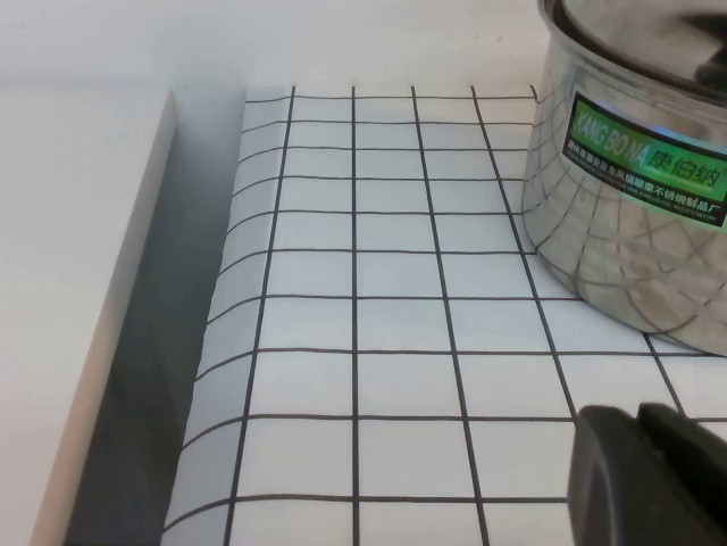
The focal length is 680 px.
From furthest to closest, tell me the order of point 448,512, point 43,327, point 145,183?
point 145,183 → point 43,327 → point 448,512

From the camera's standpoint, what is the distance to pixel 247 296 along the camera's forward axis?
39.7 centimetres

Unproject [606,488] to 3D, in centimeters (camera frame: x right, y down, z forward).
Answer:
(3.2, 2.7, 9.0)

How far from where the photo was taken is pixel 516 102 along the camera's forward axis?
58.1 cm

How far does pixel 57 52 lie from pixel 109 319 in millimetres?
295

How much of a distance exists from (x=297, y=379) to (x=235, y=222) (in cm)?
14.7

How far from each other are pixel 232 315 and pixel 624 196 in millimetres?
216

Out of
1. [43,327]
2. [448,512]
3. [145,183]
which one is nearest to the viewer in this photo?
[448,512]

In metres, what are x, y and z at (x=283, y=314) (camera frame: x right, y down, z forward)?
(-0.042, 0.018, 0.384)

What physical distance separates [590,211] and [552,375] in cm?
9.0

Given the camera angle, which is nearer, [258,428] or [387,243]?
[258,428]

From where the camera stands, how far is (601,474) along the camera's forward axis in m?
0.094

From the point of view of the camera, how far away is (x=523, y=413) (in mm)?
330

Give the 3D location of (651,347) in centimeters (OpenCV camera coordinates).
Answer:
(15.4, 3.4, 36.5)

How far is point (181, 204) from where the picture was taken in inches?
26.52

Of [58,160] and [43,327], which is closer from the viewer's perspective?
[43,327]

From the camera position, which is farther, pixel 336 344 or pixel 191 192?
pixel 191 192

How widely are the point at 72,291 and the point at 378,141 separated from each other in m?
0.250

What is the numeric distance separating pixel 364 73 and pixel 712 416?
15.66 inches

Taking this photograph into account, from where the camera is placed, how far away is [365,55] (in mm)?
586

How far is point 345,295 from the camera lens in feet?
1.298

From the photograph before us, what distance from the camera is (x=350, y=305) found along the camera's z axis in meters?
0.389

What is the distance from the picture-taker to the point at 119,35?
1.874 feet
